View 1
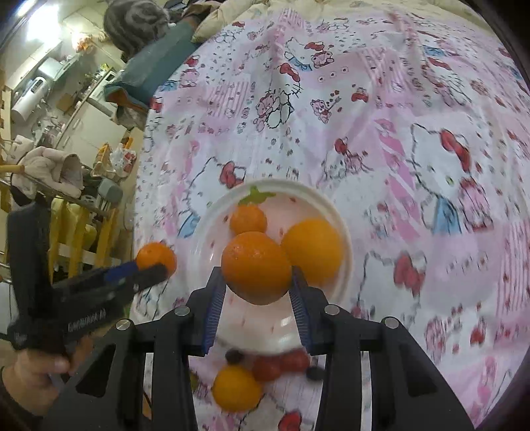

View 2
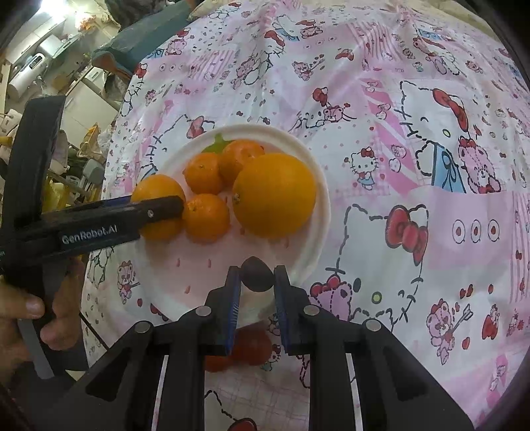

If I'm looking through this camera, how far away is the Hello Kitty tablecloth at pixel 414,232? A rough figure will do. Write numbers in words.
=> eleven centimetres
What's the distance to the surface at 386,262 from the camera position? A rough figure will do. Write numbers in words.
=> eleven centimetres
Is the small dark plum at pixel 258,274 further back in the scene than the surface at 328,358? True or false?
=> true
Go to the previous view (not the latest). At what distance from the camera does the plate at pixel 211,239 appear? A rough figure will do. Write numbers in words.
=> twenty-seven centimetres
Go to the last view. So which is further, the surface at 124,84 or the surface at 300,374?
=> the surface at 124,84
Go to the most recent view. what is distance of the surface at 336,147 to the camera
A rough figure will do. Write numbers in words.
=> sixteen centimetres
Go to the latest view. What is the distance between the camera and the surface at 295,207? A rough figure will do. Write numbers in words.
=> thirteen centimetres
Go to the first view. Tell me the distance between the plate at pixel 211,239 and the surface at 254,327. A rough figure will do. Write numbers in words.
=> twelve centimetres
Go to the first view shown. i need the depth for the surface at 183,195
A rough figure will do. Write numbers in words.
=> thirty centimetres
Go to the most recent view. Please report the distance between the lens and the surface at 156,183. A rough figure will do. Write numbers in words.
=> seventeen centimetres
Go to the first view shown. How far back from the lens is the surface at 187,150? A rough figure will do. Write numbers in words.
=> thirty-three centimetres
